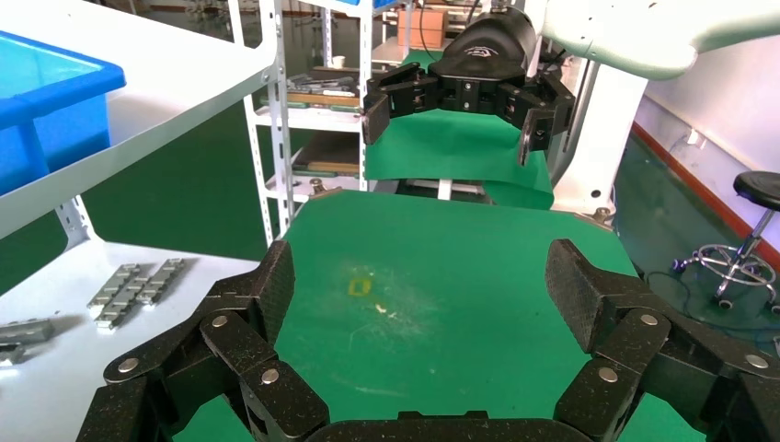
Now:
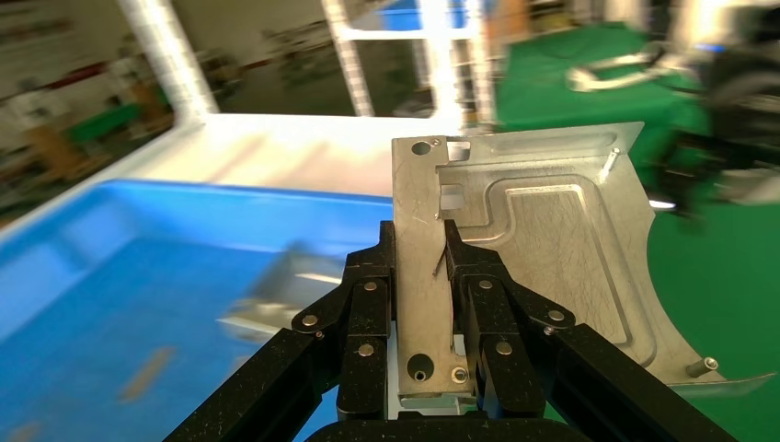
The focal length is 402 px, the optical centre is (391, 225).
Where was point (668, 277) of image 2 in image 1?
[376, 249]
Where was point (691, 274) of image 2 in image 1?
[395, 249]
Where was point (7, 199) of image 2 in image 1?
out of view
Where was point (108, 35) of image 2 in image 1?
out of view
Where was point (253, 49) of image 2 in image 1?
out of view
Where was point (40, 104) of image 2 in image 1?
out of view
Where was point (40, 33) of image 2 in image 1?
out of view
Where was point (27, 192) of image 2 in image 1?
out of view
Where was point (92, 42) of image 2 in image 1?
out of view
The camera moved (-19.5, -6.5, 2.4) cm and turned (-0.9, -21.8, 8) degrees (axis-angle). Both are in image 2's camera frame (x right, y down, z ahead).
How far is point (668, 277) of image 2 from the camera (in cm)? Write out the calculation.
Same point in image 1: (376, 249)
Lens distortion: small
Without the rotation = (376, 249) rotated by (0.9, 21.8, -8) degrees = (537, 235)
Shift in x = 537 − 668 = -131 px
Pixels from centre = 537 − 391 = 146 px
Depth = (focal length × move right − pixels from centre × move ahead) ÷ shift = (402 × (-19.5) − 146 × 2.4) ÷ (-131) = (-7839 − 350.4) ÷ (-131) = -8189.4 ÷ (-131) = 62.5 cm
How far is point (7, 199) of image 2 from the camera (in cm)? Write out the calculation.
Same point in image 1: out of view, so can't triangulate
Depth by eye ≈ 301.3 cm
